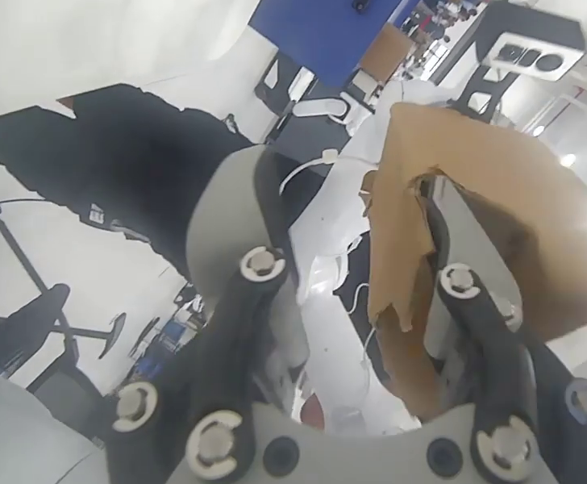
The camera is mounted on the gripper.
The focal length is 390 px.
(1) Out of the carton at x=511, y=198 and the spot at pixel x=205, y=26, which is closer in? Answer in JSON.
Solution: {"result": "carton at x=511, y=198"}
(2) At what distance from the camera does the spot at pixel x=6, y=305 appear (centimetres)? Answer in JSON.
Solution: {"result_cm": 217.9}
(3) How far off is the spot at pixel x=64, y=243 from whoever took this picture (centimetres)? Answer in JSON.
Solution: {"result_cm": 221.5}
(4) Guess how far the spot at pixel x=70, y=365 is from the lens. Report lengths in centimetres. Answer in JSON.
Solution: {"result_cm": 184.8}
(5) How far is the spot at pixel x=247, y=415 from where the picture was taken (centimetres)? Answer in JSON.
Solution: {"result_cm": 6.9}
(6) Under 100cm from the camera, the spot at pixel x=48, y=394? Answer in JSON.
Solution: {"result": false}
